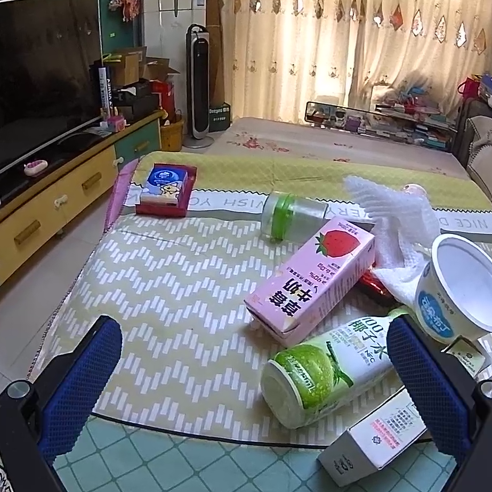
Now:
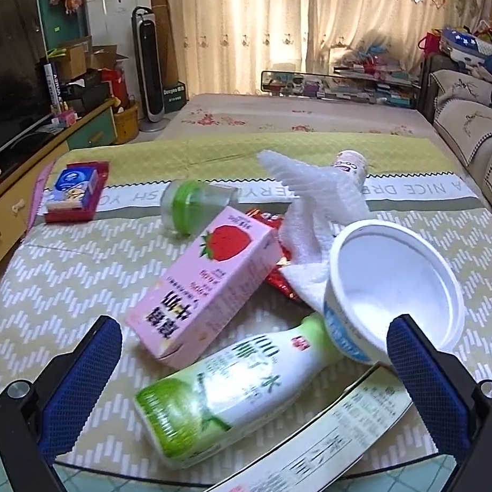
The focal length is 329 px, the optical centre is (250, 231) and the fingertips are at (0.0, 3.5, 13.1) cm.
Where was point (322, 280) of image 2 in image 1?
[410, 280]
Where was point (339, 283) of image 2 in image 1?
[440, 273]
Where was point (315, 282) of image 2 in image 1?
[403, 281]
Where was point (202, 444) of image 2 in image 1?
[331, 398]
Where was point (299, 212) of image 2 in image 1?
[385, 228]
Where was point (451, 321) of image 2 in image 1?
out of view
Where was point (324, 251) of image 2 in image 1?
[407, 259]
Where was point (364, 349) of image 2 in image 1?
[453, 325]
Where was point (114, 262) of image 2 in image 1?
[214, 255]
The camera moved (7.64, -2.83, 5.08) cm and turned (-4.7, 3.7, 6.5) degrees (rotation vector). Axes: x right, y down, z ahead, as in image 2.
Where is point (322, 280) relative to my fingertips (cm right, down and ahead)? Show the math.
In image 1: (410, 280)
Lens distortion: too large to triangulate
Depth by eye ≈ 23.0 cm
Right of the camera ≈ 5.2 cm
Down from the camera ≈ 3.5 cm
From the fingertips = (right, down, depth) − fingertips = (5.2, 3.5, 23.0) − (0.0, 3.5, 13.1) = (5.2, 0.0, 9.9) cm
Between the fingers? no
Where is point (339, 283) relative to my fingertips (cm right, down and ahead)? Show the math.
In image 1: (440, 273)
Lens distortion: too large to triangulate
Depth by eye ≈ 15.9 cm
Right of the camera ≈ 4.5 cm
Down from the camera ≈ 2.6 cm
From the fingertips = (right, down, depth) − fingertips = (4.5, 2.6, 15.9) − (0.0, 3.5, 13.1) = (4.5, -0.9, 2.8) cm
Between the fingers? no
